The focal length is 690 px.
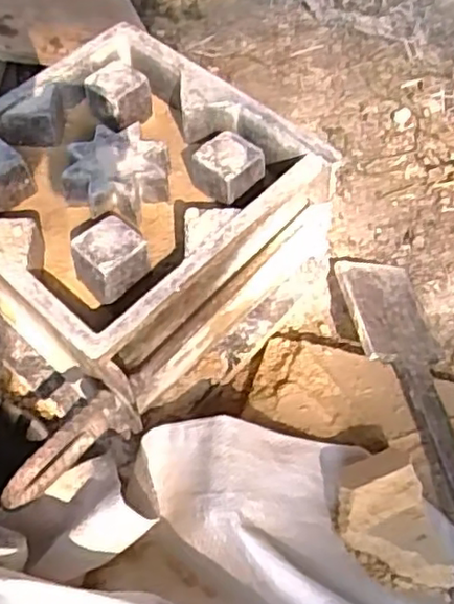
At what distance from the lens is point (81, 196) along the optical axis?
49.5 cm

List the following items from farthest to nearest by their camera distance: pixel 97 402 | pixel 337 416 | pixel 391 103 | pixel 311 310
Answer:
pixel 391 103
pixel 311 310
pixel 337 416
pixel 97 402

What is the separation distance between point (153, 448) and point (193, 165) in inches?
7.97

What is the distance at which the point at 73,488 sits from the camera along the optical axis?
1.504 ft

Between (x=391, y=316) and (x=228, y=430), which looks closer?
(x=228, y=430)

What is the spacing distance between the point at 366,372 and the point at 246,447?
11.7 cm

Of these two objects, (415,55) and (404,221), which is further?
(415,55)

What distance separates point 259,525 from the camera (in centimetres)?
44.2

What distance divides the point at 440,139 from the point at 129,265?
38.0cm

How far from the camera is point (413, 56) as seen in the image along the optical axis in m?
0.747

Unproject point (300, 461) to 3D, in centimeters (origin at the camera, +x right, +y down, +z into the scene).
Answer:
(4.9, 10.5, 47.5)

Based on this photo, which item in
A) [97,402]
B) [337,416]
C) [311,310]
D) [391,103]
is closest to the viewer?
[97,402]

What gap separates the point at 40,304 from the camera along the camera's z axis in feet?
1.406

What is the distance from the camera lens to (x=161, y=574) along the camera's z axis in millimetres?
467

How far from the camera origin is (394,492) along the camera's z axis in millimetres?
443

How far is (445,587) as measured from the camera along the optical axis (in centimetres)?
45.3

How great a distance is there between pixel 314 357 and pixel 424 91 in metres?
0.348

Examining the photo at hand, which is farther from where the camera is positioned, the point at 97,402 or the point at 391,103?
the point at 391,103

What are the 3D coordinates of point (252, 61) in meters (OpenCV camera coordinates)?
(0.029, -0.270, 0.755)

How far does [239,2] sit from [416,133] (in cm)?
29.1

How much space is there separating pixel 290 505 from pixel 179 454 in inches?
3.19

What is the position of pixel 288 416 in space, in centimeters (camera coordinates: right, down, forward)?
(4.4, 8.1, 51.0)

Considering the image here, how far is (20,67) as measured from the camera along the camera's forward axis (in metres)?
0.642
